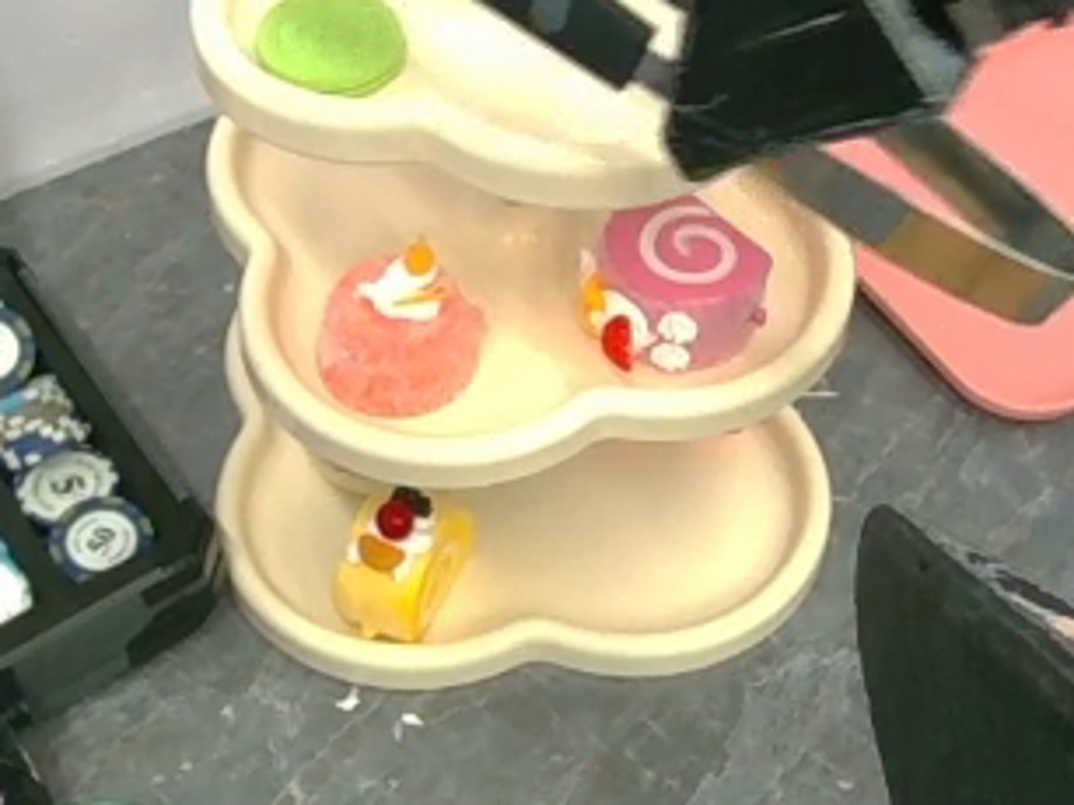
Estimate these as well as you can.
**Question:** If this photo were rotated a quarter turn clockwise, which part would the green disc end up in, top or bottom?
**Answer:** top

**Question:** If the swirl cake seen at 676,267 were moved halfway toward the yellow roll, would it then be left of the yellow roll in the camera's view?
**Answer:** no

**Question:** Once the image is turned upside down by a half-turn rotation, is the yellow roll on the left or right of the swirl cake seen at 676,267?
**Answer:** right

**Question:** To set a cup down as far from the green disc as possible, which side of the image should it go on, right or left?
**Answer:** right

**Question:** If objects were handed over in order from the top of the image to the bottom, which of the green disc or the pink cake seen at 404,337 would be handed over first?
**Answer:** the green disc

